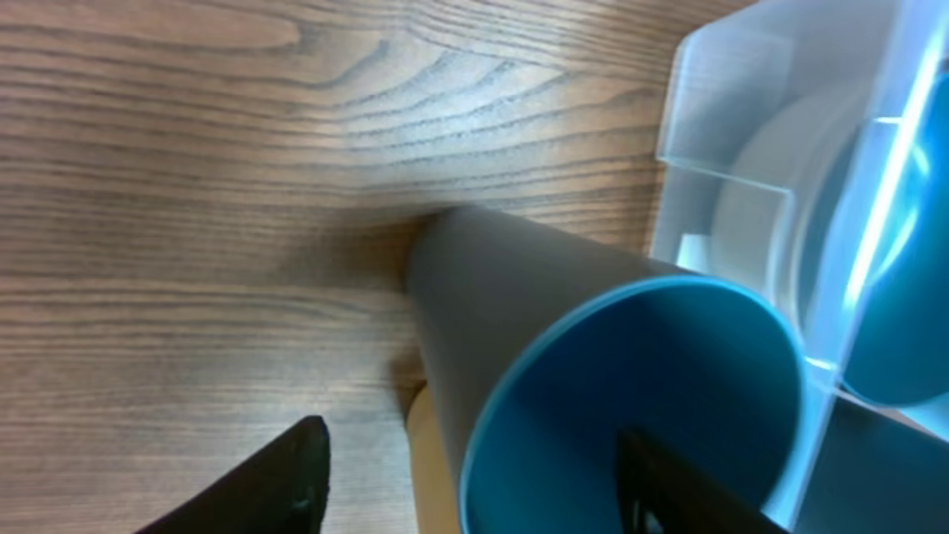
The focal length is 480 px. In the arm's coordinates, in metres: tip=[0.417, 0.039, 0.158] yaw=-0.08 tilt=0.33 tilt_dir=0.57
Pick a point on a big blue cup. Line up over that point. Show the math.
Big blue cup: pixel (587, 341)
Spot straight below the gripper: (471, 439)
Error right in the picture: about 0.075 m
Error up in the picture: about -0.025 m, ignoring height (the point only appears above the landing spot because of the viewpoint)
Picture right, in the arm's axes = (cos(yaw), sin(yaw)) = (cos(-0.08), sin(-0.08)) = (0.997, -0.080)
Picture up, in the arm's axes = (-sin(yaw), cos(yaw)) = (0.080, 0.997)
Move = error right * picture right + error up * picture up = 0.075 * (0.997, -0.080) + (-0.025) * (0.080, 0.997) = (0.073, -0.031) m
New position = tip + move = (0.417, 0.039) + (0.073, -0.031) = (0.490, 0.008) m
Length of the move = sqrt(0.073^2 + (-0.031)^2) = 0.079 m
Lined up to begin with (within 0.02 m)? 0.079 >= 0.02, so no
